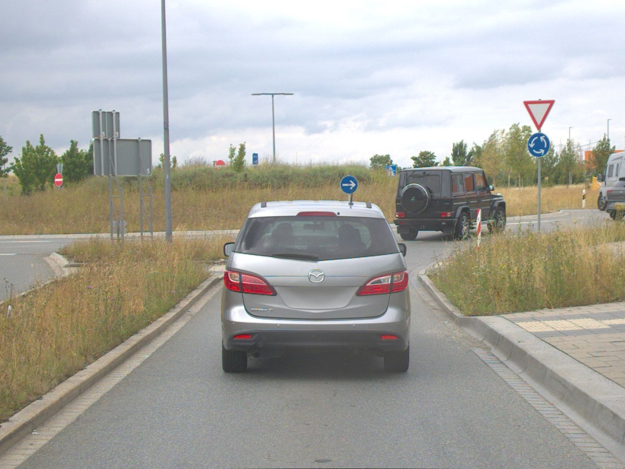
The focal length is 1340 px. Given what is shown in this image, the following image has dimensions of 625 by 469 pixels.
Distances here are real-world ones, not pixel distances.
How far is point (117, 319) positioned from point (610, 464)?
23.8ft

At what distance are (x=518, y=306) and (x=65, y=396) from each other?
8.63 meters

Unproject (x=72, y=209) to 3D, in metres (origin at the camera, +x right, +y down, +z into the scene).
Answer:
(-8.39, -0.87, 46.94)

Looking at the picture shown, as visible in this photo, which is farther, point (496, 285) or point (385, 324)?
point (496, 285)

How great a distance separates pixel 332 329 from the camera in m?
11.5

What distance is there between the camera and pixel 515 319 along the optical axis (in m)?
16.1

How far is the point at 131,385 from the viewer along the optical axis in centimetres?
1158

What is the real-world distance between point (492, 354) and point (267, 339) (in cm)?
347

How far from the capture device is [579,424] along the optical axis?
380 inches

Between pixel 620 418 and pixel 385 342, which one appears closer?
pixel 620 418

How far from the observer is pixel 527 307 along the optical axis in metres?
17.5

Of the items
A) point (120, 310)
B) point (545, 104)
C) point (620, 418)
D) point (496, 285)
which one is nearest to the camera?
point (620, 418)

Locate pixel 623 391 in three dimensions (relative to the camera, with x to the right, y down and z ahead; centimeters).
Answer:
(229, 114, 982)

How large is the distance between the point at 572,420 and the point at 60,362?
4179 mm

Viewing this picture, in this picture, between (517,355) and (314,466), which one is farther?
(517,355)

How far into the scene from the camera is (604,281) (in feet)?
58.7

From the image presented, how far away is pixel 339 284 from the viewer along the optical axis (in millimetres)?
11566

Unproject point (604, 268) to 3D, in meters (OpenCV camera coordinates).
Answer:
(4.01, 0.47, 18.35)

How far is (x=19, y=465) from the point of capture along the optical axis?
26.4 ft

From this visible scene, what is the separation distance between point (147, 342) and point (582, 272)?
6.56 meters

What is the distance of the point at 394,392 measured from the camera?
37.4 feet

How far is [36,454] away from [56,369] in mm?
2577

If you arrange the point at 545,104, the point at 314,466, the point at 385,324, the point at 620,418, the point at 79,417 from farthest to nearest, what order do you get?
the point at 545,104 → the point at 385,324 → the point at 79,417 → the point at 620,418 → the point at 314,466
